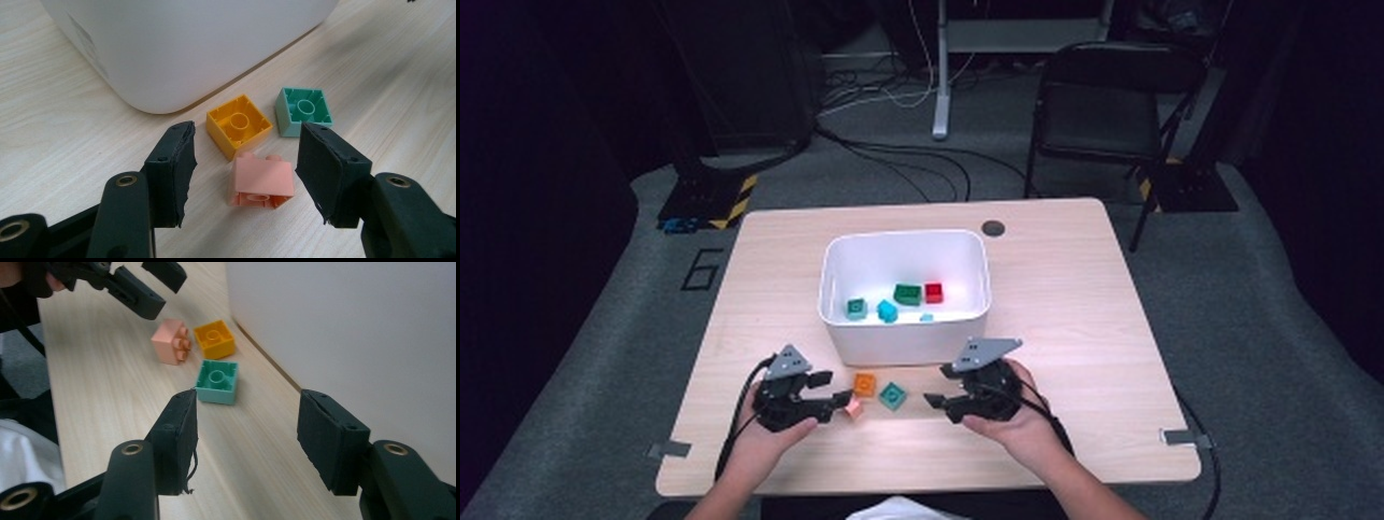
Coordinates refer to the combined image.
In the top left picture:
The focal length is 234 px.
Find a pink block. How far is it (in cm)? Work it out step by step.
Pixel: (262, 180)
Edge pixels: (232, 178), (293, 181)
Size in the image = √((293 - 232)² + (181 - 178)²) = 61 px
Actual size ≈ 3.3 cm
Depth = focal length · actual size / size in the image = 234 · 3.3 / 61 = 12.7 cm
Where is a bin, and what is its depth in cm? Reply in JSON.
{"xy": [188, 48], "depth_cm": 12.4}
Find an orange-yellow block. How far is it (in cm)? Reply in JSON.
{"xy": [239, 125], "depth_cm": 15.8}
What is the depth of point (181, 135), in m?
0.090
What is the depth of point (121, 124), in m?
0.164
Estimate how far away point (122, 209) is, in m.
0.058
